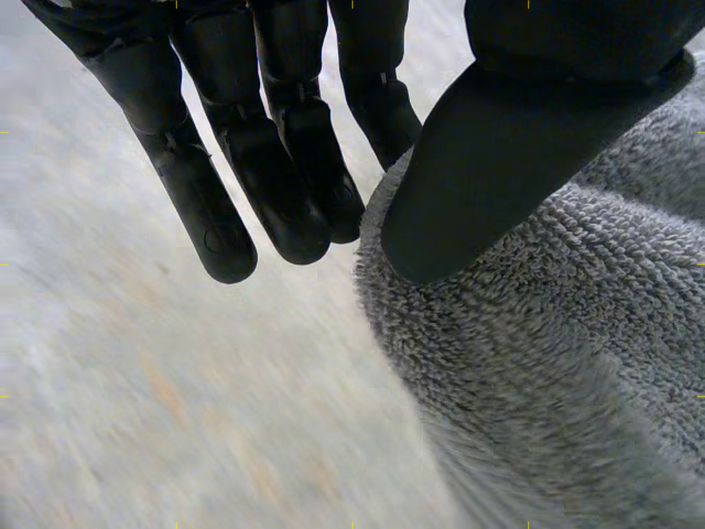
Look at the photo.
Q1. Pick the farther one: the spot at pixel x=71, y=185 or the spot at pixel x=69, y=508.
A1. The spot at pixel x=71, y=185 is deeper.

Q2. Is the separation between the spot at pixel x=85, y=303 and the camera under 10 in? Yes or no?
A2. no

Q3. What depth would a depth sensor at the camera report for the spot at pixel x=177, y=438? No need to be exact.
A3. Roughly 20 in from the viewpoint.

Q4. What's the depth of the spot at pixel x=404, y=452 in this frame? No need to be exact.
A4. Somewhere near 20 in.

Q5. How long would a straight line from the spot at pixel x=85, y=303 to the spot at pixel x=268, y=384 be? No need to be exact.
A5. It comes to 11 in.

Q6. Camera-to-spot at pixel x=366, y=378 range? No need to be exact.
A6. It's roughly 22 in from the lens.

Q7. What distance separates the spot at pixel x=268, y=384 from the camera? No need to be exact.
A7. Approximately 21 in.

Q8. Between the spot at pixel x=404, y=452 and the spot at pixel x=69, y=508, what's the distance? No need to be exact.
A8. I'd say 15 in.

